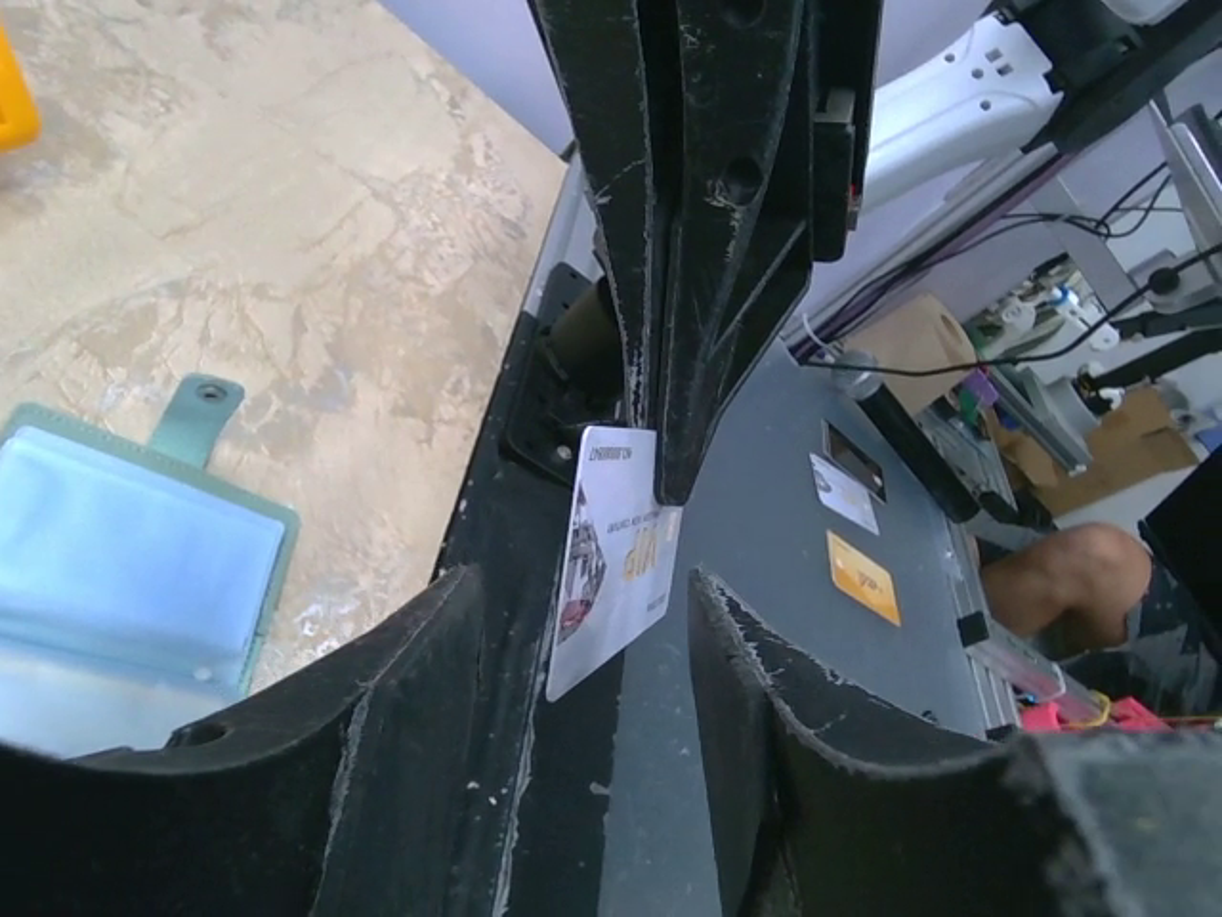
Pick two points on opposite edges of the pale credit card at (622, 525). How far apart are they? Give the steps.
Physical size: about 5.2 cm
Edge pixels: (605, 661), (634, 431)
Size in the image = sqrt((634 - 605)^2 + (661 - 431)^2) = 232 px
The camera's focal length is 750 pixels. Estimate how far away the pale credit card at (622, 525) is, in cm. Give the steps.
Depth = focal length * physical size / size in the image = 750 * 5.2 / 232 = 16.8 cm
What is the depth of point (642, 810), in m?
0.353
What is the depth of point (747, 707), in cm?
8.5
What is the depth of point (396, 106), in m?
0.533
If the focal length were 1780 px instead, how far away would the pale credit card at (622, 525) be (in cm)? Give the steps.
Depth = focal length * physical size / size in the image = 1780 * 5.2 / 232 = 39.9 cm
